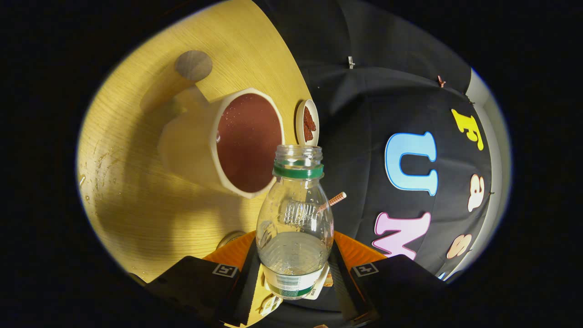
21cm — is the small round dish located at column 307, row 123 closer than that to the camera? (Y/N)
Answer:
N
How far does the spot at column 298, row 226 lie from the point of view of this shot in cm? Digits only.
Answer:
9.4
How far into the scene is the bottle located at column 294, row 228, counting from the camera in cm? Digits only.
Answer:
9.4
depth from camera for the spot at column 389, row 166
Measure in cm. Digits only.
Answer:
53.7
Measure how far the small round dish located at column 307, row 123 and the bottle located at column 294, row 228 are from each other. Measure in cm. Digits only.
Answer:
47.1
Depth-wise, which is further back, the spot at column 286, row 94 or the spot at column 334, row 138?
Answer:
spot at column 334, row 138
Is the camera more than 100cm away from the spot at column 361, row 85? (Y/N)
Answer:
N
